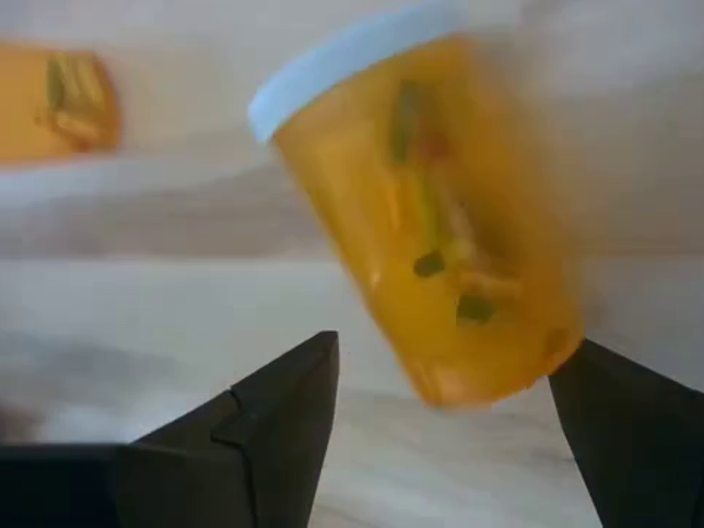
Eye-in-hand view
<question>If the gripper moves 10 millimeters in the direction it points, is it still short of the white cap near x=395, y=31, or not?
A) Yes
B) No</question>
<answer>A) Yes</answer>
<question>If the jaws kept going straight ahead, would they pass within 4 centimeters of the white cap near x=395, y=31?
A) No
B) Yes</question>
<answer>A) No</answer>
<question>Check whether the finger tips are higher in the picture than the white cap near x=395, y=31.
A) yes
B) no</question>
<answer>B) no</answer>
